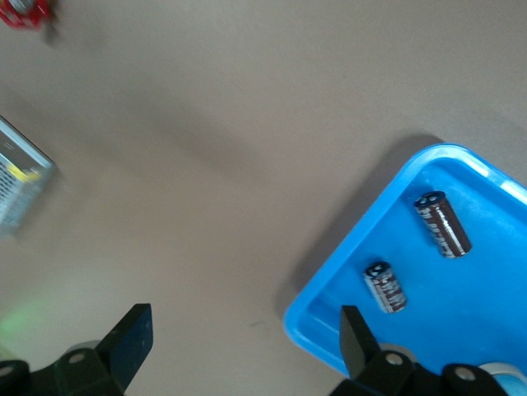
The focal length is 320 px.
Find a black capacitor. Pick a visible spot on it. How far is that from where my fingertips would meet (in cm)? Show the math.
Where the fingertips would meet: pixel (246, 322), depth ~ 16.4 cm
Black capacitor: pixel (434, 209), depth ~ 29.1 cm
Forward = object depth - fingertip depth = 29.1 - 16.4 = 12.7 cm
Right of the fingertips ~ 16.4 cm
Down from the fingertips ~ -5.5 cm
Total distance = sqrt(forward**2 + right**2 + down**2) = sqrt(12.7**2 + 16.4**2 + (-5.5)**2) = 21.5 cm
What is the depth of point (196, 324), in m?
0.411
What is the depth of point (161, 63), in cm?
31.8
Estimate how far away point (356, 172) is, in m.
0.323
